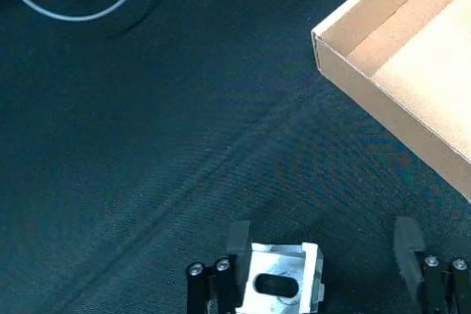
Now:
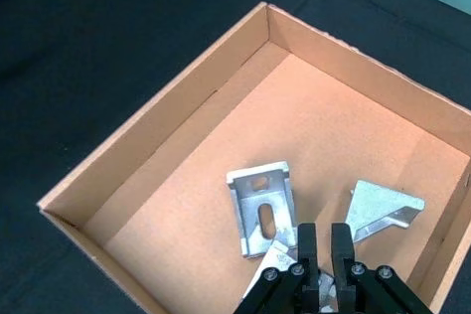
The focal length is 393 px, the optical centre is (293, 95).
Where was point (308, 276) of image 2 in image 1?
on the gripper
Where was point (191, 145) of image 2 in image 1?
[435, 8]
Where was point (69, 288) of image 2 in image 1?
[324, 124]
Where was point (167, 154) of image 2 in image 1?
[410, 14]
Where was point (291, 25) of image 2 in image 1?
out of view
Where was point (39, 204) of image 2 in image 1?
[314, 30]
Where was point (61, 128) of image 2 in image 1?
out of view
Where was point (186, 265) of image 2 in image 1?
[445, 119]
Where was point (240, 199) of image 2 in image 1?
out of view
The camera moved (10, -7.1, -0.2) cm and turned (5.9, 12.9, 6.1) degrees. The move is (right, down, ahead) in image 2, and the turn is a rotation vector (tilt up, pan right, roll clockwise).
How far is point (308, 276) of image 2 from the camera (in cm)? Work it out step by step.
Same point in image 1: it moves with the camera, so can't triangulate
Depth: about 13.4 cm
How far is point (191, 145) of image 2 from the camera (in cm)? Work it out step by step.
Same point in image 1: (435, 8)
Lens distortion: small
Corrected for the turn = (435, 8) rotated by (-5.9, -12.9, -6.1) degrees = (332, 44)
Disparity in x = 332 - 191 = 141 px
Pixels from centre = 332 - 293 = 39 px
Depth = (focal length * move right - pixels from centre * move ahead) / disparity = (393 * 10 - 39 * (-0.2)) / 141 = (3930 - (-7.8)) / 141 = 3937.8 / 141 = 27.9 cm
